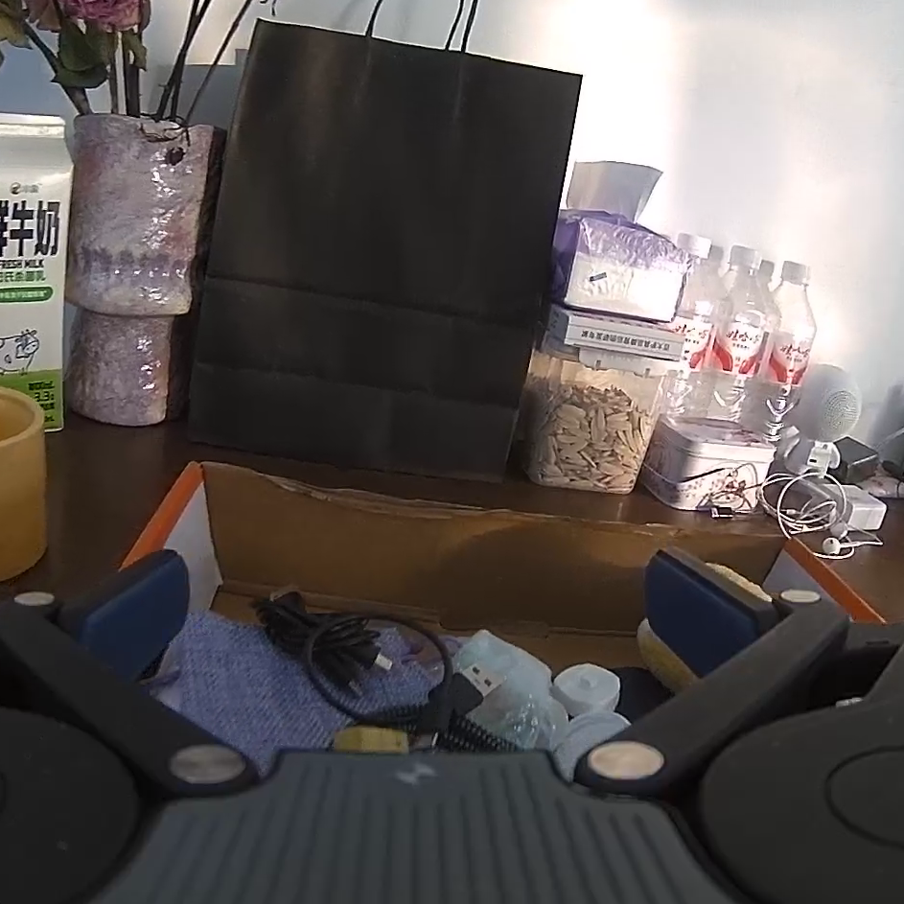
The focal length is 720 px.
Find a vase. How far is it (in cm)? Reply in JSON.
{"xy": [136, 277], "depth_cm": 49.4}
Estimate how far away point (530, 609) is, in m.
0.362
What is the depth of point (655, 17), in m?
0.588
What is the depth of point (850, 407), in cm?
64.6
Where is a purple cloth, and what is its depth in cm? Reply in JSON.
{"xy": [270, 680], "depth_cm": 21.7}
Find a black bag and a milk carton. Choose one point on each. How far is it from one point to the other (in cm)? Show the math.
Black bag: at (385, 258), depth ≈ 52.3 cm
Milk carton: at (18, 277), depth ≈ 44.1 cm
Offset in the image plane ≈ 25.5 cm
Depth offset = 52.3 − 44.1 = 8.2 cm
Straight-line distance = √(offset in the image plane² + depth offset²) = √(25.5² + 8.2²) = 26.8 cm
